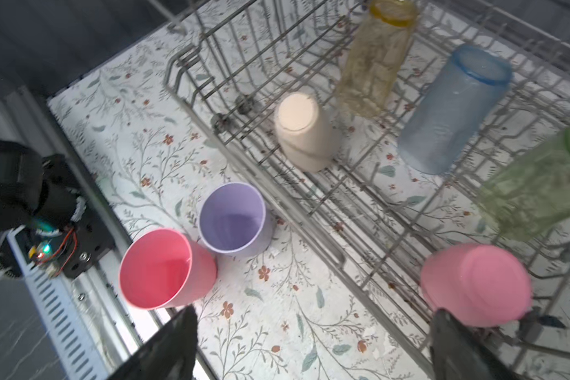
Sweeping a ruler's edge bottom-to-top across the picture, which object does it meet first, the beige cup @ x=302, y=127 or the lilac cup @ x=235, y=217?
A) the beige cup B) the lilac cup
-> B)
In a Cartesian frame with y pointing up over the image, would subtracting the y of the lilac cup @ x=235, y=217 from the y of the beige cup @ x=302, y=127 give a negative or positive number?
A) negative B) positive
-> B)
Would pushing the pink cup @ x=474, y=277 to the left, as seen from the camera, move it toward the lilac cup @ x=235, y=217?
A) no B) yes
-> B)
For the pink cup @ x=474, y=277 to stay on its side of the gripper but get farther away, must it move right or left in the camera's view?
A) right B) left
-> A)
